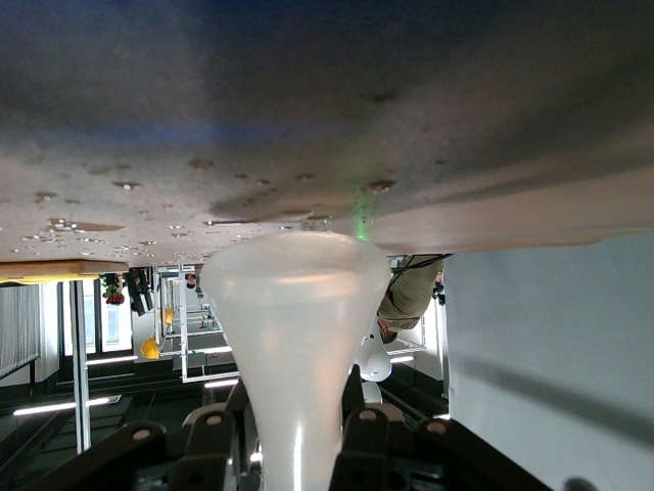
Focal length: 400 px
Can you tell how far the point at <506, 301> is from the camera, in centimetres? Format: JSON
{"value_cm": 101.3}
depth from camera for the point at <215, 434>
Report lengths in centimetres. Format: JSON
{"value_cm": 11.3}
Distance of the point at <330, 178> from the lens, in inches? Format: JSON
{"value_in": 3.3}
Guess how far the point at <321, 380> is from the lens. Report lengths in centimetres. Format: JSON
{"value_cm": 13.1}
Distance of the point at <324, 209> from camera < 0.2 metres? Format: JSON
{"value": true}
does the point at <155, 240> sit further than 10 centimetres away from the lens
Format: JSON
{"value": true}
